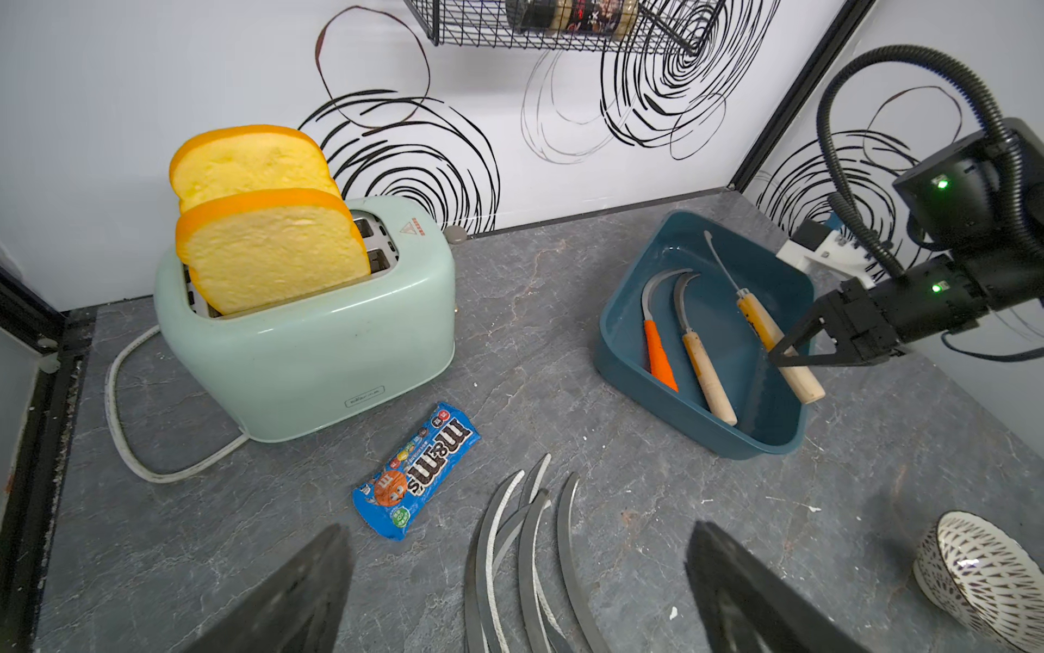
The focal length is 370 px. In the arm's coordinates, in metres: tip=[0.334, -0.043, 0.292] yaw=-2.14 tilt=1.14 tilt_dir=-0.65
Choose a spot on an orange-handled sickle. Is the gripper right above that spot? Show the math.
Orange-handled sickle: at (657, 353)
Where the gripper would land: (463, 606)
Error right in the image ~ 0.233 m
Error up in the image ~ 0.259 m
Image right, in the arm's axes = (cos(yaw), sin(yaw)) = (cos(-2.14), sin(-2.14)) = (-0.539, -0.842)
Image up, in the arm's axes = (-sin(yaw), cos(yaw)) = (0.842, -0.539)
Move = error right * image right + error up * image up = 0.233 * (-0.539, -0.842) + 0.259 * (0.842, -0.539) = (0.092, -0.336) m
Goal = tip + move = (0.334, -0.043) + (0.092, -0.336) = (0.426, -0.379) m
Distance to move = sqrt(0.092**2 + (-0.336)**2) = 0.348 m
Lined up (within 0.02 m)? 0.348 >= 0.02, so no
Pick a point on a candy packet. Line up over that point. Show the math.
Candy packet: at (418, 471)
Where the gripper would land: (463, 606)
Error right in the image ~ -0.054 m
Error up in the image ~ 0.101 m
Image right, in the arm's axes = (cos(yaw), sin(yaw)) = (cos(-2.14), sin(-2.14)) = (-0.539, -0.842)
Image up, in the arm's axes = (-sin(yaw), cos(yaw)) = (0.842, -0.539)
Move = error right * image right + error up * image up = -0.054 * (-0.539, -0.842) + 0.101 * (0.842, -0.539) = (0.114, -0.009) m
Goal = tip + move = (0.334, -0.043) + (0.114, -0.009) = (0.448, -0.052) m
Distance to move = sqrt(0.114**2 + (-0.009)**2) = 0.114 m
Lined up before moving (within 0.02 m)? 0.114 >= 0.02, so no
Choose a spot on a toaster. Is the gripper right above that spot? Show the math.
Toaster: at (317, 339)
Where the gripper would land: (463, 606)
Error right in the image ~ -0.134 m
Error up in the image ~ 0.150 m
Image right, in the arm's axes = (cos(yaw), sin(yaw)) = (cos(-2.14), sin(-2.14)) = (-0.539, -0.842)
Image up, in the arm's axes = (-sin(yaw), cos(yaw)) = (0.842, -0.539)
Move = error right * image right + error up * image up = -0.134 * (-0.539, -0.842) + 0.150 * (0.842, -0.539) = (0.199, 0.032) m
Goal = tip + move = (0.334, -0.043) + (0.199, 0.032) = (0.533, -0.011) m
Distance to move = sqrt(0.199**2 + 0.032**2) = 0.202 m
Lined up (within 0.02 m)? 0.202 >= 0.02, so no
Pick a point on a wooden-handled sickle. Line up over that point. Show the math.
Wooden-handled sickle: at (763, 323)
Where the gripper would land: (463, 606)
Error right in the image ~ 0.311 m
Error up in the image ~ 0.243 m
Image right, in the arm's axes = (cos(yaw), sin(yaw)) = (cos(-2.14), sin(-2.14)) = (-0.539, -0.842)
Image up, in the arm's axes = (-sin(yaw), cos(yaw)) = (0.842, -0.539)
Move = error right * image right + error up * image up = 0.311 * (-0.539, -0.842) + 0.243 * (0.842, -0.539) = (0.037, -0.393) m
Goal = tip + move = (0.334, -0.043) + (0.037, -0.393) = (0.371, -0.436) m
Distance to move = sqrt(0.037**2 + (-0.393)**2) = 0.395 m
Lined up before moving (within 0.02 m)? 0.395 >= 0.02, so no
